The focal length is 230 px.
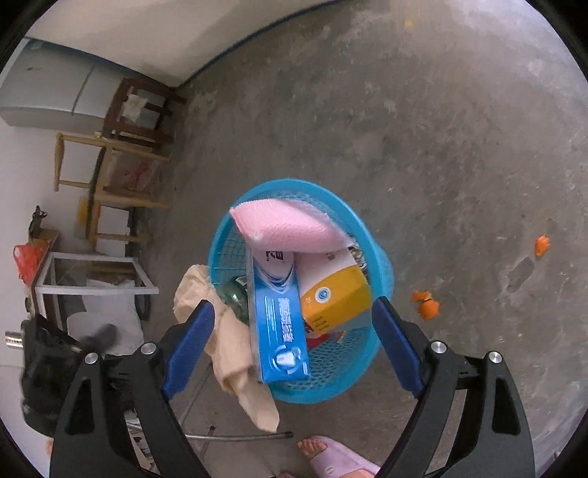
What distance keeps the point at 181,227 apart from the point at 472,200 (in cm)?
94.3

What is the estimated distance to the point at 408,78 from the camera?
336mm

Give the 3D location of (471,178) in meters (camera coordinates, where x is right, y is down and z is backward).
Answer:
(0.301, -0.106, -0.279)

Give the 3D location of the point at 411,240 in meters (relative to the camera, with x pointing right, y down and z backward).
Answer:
(0.203, -0.002, -0.346)

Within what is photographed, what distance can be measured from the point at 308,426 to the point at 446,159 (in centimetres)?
66.2

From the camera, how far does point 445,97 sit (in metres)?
0.295

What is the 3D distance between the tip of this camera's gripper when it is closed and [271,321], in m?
0.066

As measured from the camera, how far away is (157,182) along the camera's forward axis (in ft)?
3.743

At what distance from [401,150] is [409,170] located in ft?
0.140

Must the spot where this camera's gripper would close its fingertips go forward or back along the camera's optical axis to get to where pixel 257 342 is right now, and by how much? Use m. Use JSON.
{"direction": "forward", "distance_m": 0.045}

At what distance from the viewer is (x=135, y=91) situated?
2.464 feet

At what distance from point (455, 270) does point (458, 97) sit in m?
0.324

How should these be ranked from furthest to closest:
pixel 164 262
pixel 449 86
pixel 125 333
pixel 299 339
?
pixel 125 333 → pixel 164 262 → pixel 449 86 → pixel 299 339

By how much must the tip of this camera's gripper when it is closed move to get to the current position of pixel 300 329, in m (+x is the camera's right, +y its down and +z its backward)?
(0.006, 0.039, -0.055)

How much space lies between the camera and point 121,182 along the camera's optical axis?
1.062 metres

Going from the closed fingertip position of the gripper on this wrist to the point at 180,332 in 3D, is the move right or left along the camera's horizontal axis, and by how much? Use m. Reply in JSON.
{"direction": "left", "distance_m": 0.049}

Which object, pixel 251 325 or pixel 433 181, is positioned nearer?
pixel 251 325

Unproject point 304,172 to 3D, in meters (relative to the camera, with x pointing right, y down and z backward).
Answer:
(0.030, -0.155, -0.491)

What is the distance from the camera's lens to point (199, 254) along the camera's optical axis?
29.42 inches

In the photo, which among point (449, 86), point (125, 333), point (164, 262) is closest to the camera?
point (449, 86)

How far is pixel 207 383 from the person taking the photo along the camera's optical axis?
2.342 feet

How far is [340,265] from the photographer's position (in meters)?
0.201

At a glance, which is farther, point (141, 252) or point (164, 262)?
point (141, 252)

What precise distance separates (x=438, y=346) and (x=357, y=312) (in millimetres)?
125

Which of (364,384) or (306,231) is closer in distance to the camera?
(306,231)

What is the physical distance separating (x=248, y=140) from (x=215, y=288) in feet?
1.757

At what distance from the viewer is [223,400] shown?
25.74 inches
